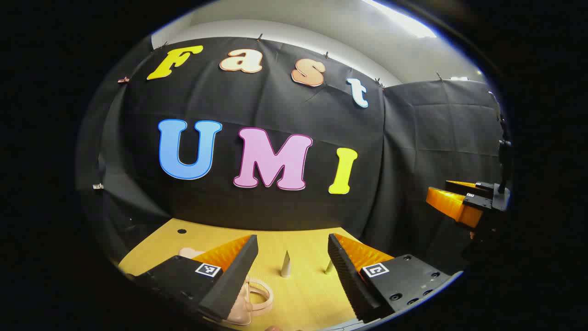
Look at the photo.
Let me check the distance from the spot at pixel <368, 130> to the spot at pixel <359, 248>.
a: 2061 millimeters b: 4442 millimeters c: 956 millimeters
c
Compute the depth of the spot at pixel <380, 130> in camera coordinates.
a: 899 millimeters b: 593 millimeters
a
In this picture, how far from the camera is the spot at pixel <368, 130>?
a: 471 millimeters b: 863 millimeters
b
does the camera sit more than 43 millimeters from the spot at pixel <224, 258>
a: No b: Yes
b
